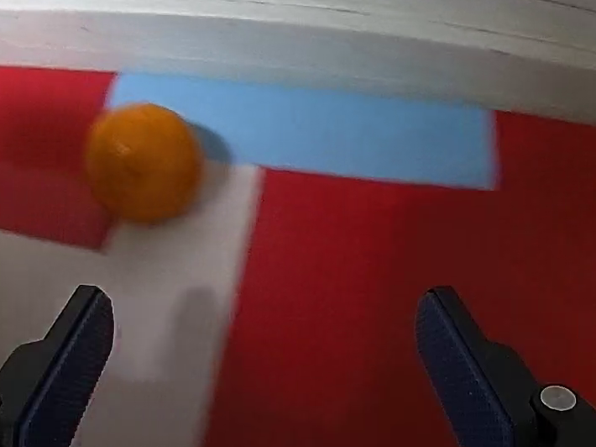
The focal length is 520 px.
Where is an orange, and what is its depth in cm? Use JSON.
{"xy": [141, 158], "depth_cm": 16.1}
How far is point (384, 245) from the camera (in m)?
0.170
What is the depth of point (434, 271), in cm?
16.1
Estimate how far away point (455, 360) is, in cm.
9.0
